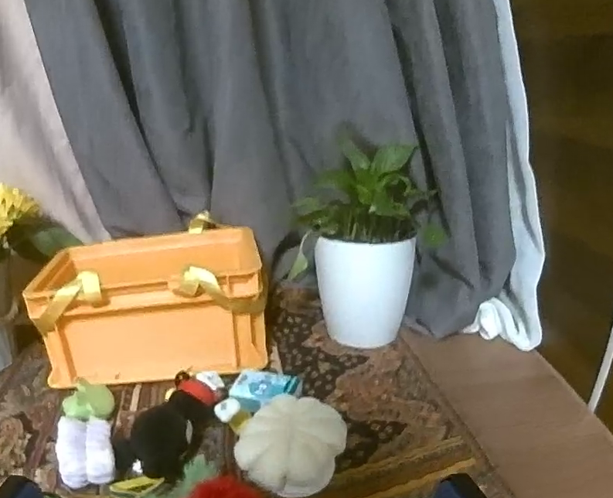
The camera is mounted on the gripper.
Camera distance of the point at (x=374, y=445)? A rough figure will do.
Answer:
18 in
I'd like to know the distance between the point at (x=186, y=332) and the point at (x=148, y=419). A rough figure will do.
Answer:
6 in
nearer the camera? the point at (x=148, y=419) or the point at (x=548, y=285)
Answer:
the point at (x=148, y=419)
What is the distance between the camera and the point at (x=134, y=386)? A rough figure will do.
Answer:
22 in
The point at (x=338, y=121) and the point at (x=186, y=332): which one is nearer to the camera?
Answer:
the point at (x=186, y=332)
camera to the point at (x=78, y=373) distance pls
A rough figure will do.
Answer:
22 in
